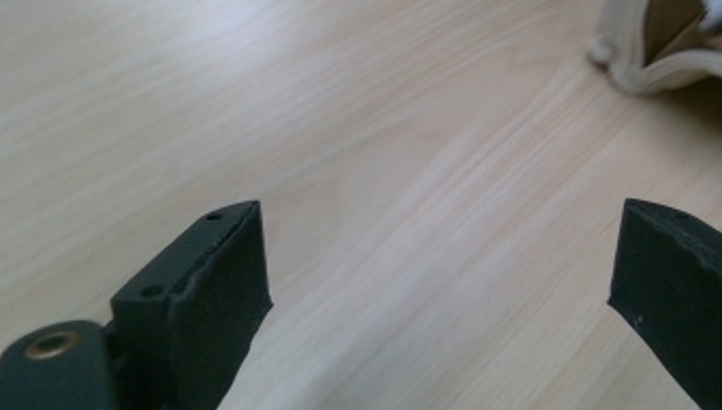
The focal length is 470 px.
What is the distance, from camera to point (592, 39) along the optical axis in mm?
223

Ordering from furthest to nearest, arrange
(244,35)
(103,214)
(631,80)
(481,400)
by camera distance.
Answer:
(244,35) → (631,80) → (103,214) → (481,400)

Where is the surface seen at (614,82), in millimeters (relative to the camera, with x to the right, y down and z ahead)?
(126, -61, 221)

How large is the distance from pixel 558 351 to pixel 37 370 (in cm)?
14.6

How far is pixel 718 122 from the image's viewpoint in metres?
0.21

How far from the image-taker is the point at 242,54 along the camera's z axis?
9.25 inches

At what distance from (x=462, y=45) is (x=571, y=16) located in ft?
0.23

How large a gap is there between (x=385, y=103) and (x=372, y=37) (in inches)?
1.86

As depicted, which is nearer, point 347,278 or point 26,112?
point 347,278

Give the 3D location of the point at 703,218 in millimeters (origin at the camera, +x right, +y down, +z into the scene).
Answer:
(141, 6, 180)

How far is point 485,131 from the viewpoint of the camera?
206 mm

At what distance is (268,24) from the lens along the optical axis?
24.7 centimetres

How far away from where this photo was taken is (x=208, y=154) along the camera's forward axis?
20.3cm

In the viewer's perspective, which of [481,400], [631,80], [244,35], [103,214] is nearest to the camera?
[481,400]

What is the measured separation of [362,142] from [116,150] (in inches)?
4.13

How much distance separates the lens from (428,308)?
0.540 feet

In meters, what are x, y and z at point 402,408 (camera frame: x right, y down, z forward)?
(0.013, 0.065, 0.148)

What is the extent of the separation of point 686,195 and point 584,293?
70mm

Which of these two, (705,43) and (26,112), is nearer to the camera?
(705,43)

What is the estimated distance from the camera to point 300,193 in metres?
0.19

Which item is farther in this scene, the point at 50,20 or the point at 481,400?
the point at 50,20

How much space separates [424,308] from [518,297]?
0.114ft

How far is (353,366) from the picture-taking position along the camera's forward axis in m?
0.15
